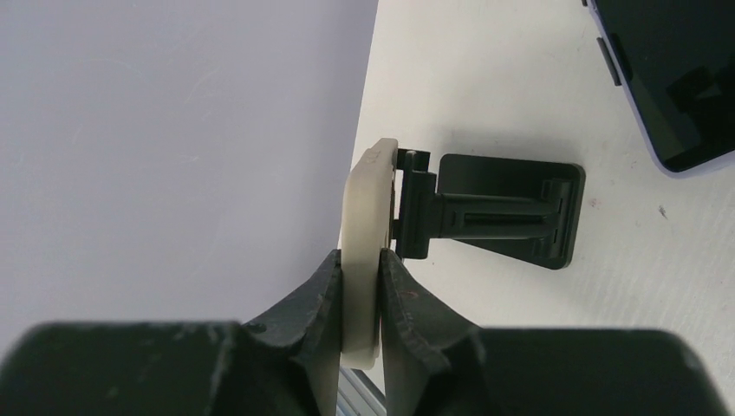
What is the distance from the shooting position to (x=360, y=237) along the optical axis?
0.363ft

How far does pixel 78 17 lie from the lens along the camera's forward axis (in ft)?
0.936

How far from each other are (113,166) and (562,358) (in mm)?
392

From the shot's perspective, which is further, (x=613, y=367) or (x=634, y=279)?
(x=634, y=279)

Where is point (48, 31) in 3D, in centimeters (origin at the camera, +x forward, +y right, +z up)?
(27.9, -24.0, 13.5)

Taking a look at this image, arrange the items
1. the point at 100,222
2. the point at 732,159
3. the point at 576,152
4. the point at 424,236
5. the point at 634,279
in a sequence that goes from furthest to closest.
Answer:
1. the point at 100,222
2. the point at 576,152
3. the point at 634,279
4. the point at 424,236
5. the point at 732,159

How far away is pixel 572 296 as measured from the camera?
0.240 metres

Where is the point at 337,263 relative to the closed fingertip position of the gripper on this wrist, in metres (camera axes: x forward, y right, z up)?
(-0.024, -0.009, 0.000)

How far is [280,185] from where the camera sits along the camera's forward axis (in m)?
0.438

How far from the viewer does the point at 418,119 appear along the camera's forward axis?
1.107 ft

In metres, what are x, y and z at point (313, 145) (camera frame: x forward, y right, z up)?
(0.443, -0.064, 0.078)

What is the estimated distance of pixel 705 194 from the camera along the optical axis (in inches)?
7.28

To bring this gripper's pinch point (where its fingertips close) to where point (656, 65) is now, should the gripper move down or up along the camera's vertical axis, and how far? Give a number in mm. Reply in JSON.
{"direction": "up", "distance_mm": 71}

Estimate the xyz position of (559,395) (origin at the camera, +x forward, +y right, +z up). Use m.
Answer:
(0.031, 0.016, -0.016)

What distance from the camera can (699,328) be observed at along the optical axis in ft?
0.624

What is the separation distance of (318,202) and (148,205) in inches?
7.45

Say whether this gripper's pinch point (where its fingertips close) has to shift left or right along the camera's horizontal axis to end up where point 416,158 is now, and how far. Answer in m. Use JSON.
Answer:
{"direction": "right", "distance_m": 0.027}

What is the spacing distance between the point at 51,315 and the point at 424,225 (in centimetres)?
37.6

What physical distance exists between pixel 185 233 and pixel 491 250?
1.006ft

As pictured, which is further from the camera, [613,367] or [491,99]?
[491,99]

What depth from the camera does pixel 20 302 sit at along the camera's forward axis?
0.332 meters

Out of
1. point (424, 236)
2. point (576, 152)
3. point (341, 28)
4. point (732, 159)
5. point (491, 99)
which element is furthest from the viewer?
point (341, 28)

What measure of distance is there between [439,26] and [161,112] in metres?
0.259

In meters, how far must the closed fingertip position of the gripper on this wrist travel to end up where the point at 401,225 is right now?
0.037

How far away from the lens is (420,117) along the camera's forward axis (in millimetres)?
335

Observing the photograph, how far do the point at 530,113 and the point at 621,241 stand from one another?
10.0 cm

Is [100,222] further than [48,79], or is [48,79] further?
[100,222]
